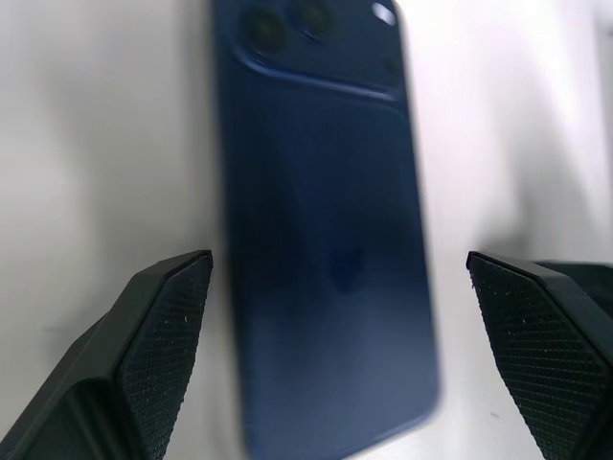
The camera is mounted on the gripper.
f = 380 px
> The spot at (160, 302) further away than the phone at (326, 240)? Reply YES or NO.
NO
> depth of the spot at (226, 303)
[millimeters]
It's about 98 mm away.
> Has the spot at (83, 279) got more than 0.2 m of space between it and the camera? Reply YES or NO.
NO
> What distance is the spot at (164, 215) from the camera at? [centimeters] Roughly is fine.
10 cm or so.
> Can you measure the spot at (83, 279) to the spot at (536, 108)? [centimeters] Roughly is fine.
Straight line: 23 cm.
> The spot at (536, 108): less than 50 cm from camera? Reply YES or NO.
YES
